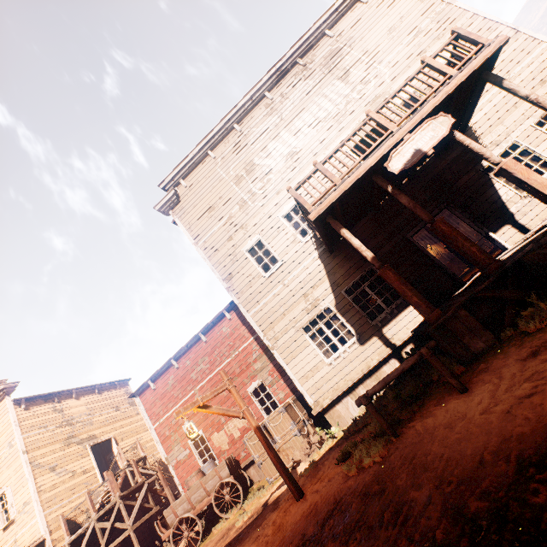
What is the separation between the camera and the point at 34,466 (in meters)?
14.2

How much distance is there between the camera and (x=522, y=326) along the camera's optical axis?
198 inches

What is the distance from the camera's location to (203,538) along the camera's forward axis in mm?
10281

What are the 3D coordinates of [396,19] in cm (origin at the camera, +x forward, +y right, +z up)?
(1120, 502, 1042)

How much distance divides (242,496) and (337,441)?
489 centimetres

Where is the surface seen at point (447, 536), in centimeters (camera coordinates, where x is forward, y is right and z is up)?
(243, 155, -234)

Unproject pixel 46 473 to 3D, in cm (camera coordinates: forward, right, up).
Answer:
(1433, -1189, -1046)

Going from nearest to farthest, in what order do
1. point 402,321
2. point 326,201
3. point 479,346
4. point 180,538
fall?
1. point 479,346
2. point 326,201
3. point 402,321
4. point 180,538

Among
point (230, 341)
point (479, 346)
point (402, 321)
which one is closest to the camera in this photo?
point (479, 346)

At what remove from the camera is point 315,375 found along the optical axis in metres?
9.35

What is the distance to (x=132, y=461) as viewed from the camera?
1416 centimetres

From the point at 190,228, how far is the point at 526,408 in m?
12.0

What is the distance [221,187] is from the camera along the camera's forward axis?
12.3 meters

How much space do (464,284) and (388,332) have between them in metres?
2.68

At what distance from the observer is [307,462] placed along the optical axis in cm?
867

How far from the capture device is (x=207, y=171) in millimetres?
12812

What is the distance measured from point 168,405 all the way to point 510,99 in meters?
19.1

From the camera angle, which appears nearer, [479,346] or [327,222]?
[479,346]

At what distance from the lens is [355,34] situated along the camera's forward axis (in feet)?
38.4

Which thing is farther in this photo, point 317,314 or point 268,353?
point 268,353

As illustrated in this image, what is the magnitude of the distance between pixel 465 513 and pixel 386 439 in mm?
3044

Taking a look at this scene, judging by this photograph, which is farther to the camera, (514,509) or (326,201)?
(326,201)

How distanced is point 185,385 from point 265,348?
4763mm
